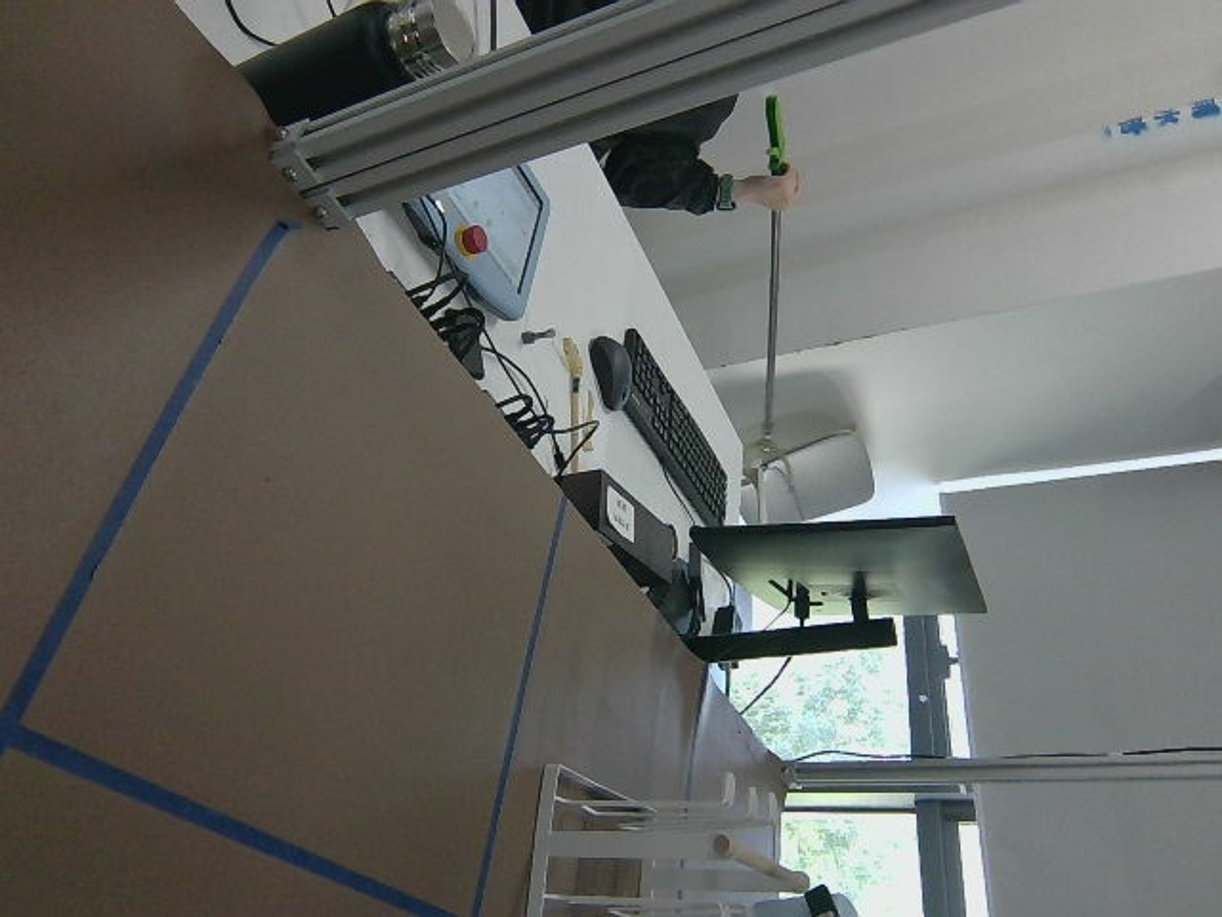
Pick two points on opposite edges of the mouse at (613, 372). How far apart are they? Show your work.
Real size ≈ 9.8 cm
Edge pixels: (602, 337), (623, 402)
Size in pixels = √((623 - 602)² + (402 - 337)²) = 68 px
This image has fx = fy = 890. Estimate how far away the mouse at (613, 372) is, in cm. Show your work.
Distance = focal length · real size / size in pixels = 890 · 9.8 / 68 = 128.3 cm
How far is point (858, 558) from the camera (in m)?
1.119
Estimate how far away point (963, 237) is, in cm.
238.3
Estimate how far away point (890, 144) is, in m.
2.634
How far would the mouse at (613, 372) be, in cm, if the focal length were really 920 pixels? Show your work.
Distance = focal length · real size / size in pixels = 920 · 9.8 / 68 = 132.6 cm
